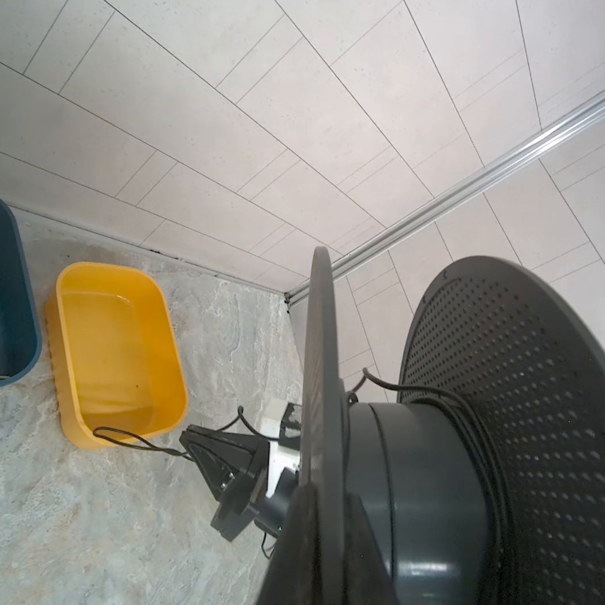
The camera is 54.9 centimetres above the table.
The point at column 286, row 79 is 40.3 centimetres above the table.
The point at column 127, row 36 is 31.0 centimetres above the table.
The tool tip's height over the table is 48.4 centimetres.
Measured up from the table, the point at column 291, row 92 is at 39.5 centimetres.
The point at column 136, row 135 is 19.7 centimetres above the table.
